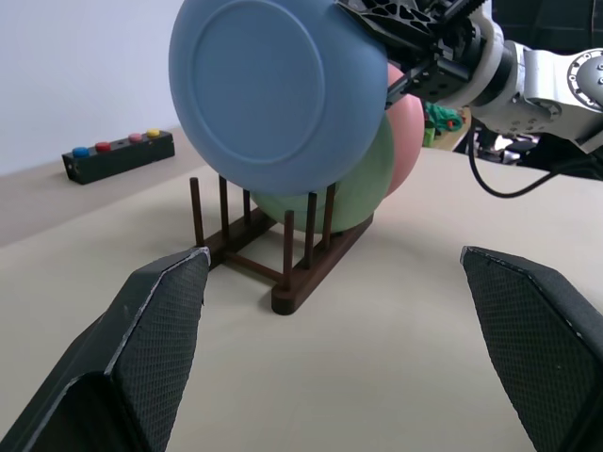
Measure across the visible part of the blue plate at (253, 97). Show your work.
True size ≈ 14.7 cm
Edge pixels: (172, 97), (384, 97)
Size in pixels = 384 − 172 = 212 px
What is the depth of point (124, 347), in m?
0.060
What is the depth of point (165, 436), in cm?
7.1
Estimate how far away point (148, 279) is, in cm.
7.4
